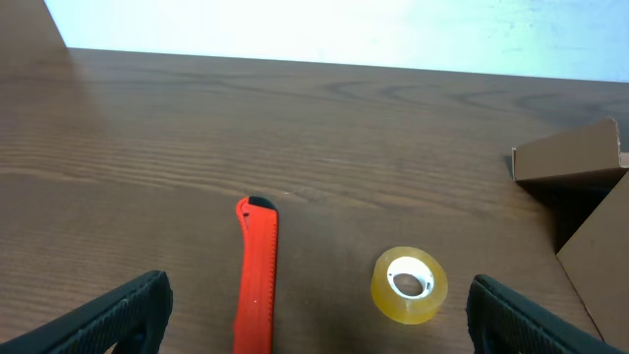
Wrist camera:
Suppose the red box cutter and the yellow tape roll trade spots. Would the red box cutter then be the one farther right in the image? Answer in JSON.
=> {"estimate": "yes"}
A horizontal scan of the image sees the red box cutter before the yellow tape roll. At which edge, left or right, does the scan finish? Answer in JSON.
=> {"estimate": "right"}
